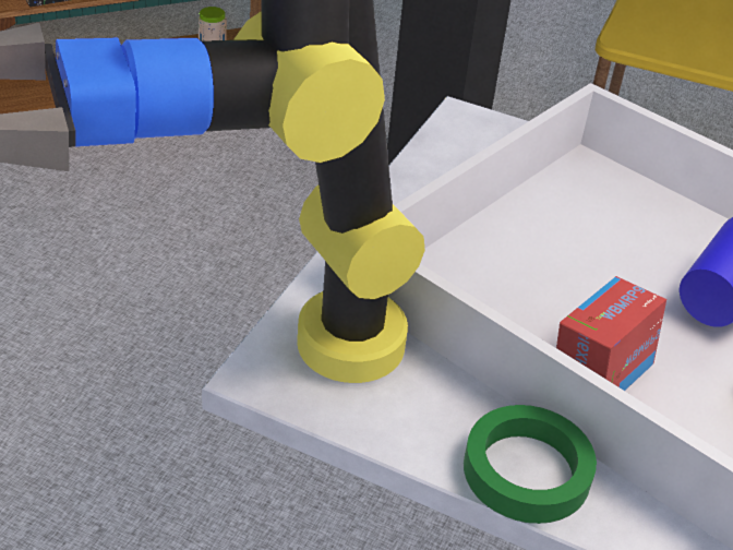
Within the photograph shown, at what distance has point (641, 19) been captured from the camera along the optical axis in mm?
2491

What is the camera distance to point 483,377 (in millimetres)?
1010

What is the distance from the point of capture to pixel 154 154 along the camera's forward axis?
2757mm

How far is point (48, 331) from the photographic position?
2261mm

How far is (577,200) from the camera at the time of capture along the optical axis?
1232mm

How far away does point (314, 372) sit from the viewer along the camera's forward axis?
1007 mm

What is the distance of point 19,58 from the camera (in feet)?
2.335

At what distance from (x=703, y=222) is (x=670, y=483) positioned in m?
0.400

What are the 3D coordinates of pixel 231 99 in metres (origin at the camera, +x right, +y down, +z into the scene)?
(-0.085, -0.111, 0.706)

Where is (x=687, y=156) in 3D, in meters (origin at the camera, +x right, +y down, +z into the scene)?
(0.347, -0.128, 1.226)

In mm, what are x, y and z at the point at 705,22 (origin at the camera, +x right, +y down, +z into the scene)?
(747, -557, 2500)

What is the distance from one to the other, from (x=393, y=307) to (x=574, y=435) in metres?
0.202

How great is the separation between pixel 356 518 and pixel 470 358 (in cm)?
102.9

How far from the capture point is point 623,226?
1.202 metres

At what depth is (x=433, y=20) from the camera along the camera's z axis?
2329 millimetres

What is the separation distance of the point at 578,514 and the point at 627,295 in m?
0.205

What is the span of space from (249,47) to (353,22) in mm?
90

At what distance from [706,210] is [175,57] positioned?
0.736 metres
